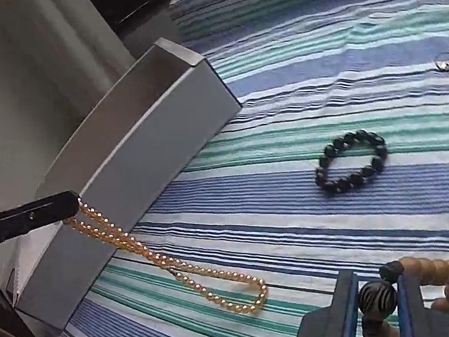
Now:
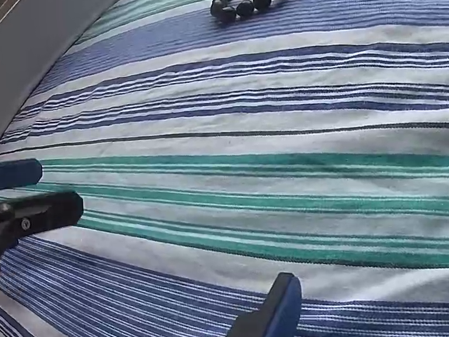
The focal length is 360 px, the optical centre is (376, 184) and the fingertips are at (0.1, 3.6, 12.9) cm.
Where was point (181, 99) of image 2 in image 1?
[307, 260]
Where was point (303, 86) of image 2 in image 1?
[395, 263]
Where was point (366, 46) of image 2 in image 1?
[436, 232]
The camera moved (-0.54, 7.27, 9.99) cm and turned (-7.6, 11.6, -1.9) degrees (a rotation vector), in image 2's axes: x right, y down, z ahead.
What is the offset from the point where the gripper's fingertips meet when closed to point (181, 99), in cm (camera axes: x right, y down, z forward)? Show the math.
Match in image 1: (307, 260)
Lens distortion: too large to triangulate
Depth: about 18.4 cm
Right of the camera: about -11.4 cm
Down from the camera: about -5.0 cm
Offset = (right, down, depth) - fingertips = (-11.4, -5.0, 18.4) - (0.1, 3.6, 12.9) = (-11.5, -8.6, 5.5) cm
Between the fingers? no
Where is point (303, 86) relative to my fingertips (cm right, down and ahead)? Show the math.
Match in image 1: (395, 263)
Lens distortion: small
With the camera's turn undone = (395, 263) rotated by (7.6, -11.6, 1.9) degrees = (320, 214)
Shift in y = 214 - 86 = 128 px
Pixels from centre = 214 - 184 = 30 px
Depth = (focal length * move down - pixels from centre * move ahead) / shift = (360 * 7.27 - 30 * 9.99) / 128 = (2617.2 - 299.7) / 128 = 2317.5 / 128 = 18.1 cm
Right of the camera: about -3.8 cm
Down from the camera: about -5.1 cm
Offset = (right, down, depth) - fingertips = (-3.8, -5.1, 18.1) - (0.1, 3.6, 12.9) = (-3.9, -8.7, 5.2) cm
Between the fingers? no
